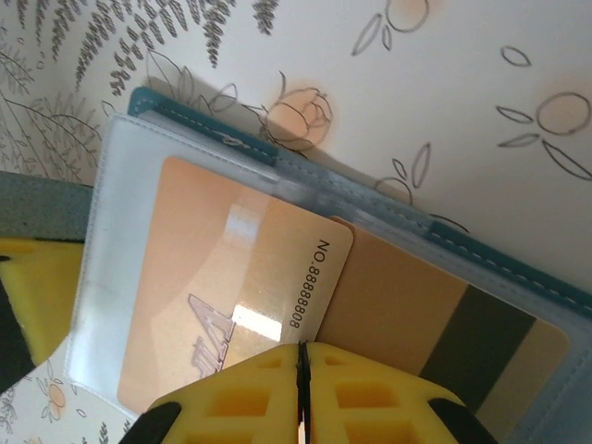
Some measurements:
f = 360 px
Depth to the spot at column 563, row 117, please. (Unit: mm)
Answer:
69
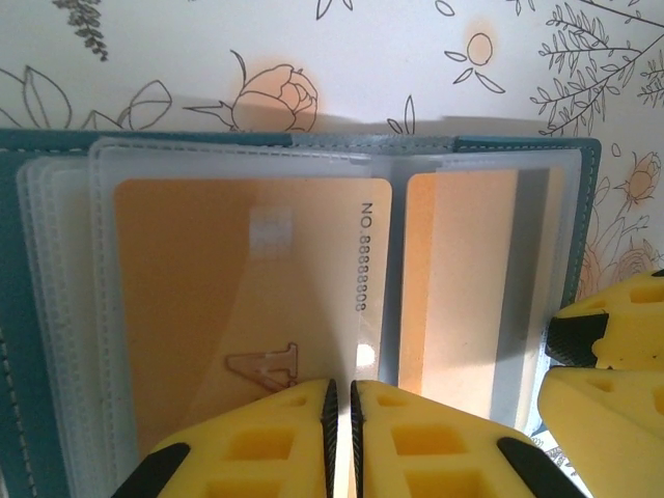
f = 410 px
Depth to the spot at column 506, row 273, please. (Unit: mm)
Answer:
111
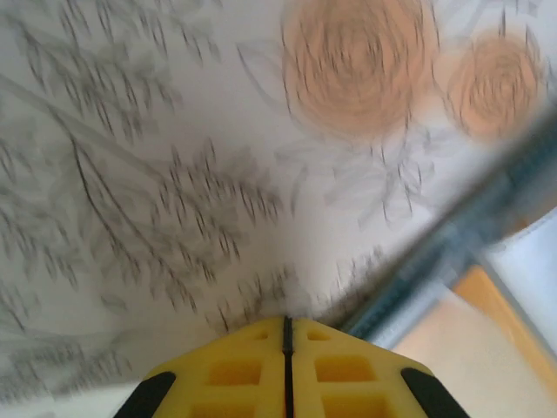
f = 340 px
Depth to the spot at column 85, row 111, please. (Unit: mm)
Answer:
69
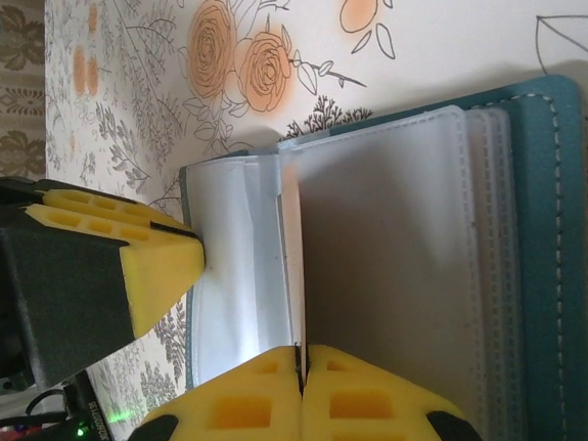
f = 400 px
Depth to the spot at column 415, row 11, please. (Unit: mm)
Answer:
91
